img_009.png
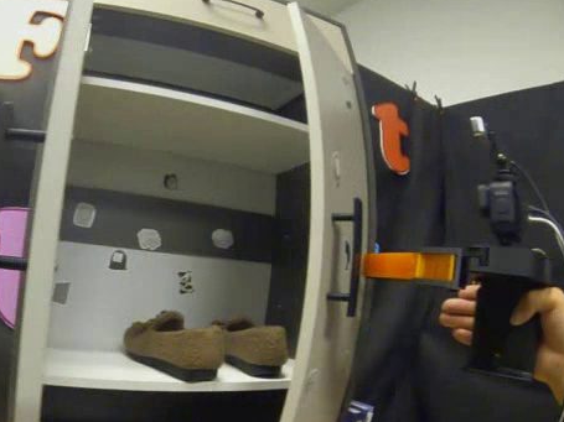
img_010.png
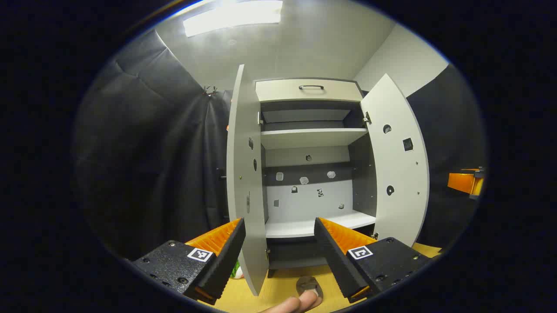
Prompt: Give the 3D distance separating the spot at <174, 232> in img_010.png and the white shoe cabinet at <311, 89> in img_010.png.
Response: approx. 40.2 inches

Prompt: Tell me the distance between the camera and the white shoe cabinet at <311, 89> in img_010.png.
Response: approx. 21.7 inches

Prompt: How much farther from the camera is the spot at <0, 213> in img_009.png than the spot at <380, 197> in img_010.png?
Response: 7.3 inches

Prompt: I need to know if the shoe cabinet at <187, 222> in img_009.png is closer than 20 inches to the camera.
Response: no

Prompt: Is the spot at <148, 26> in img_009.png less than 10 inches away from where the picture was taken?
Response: no

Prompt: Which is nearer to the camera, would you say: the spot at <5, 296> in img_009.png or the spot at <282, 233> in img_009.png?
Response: the spot at <5, 296> in img_009.png

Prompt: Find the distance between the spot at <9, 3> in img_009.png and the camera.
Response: approx. 26.3 inches

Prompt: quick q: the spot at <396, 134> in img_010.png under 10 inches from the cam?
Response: no

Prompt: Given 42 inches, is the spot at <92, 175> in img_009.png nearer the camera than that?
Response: yes

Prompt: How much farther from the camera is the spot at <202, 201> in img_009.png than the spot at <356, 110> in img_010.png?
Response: 9.1 inches

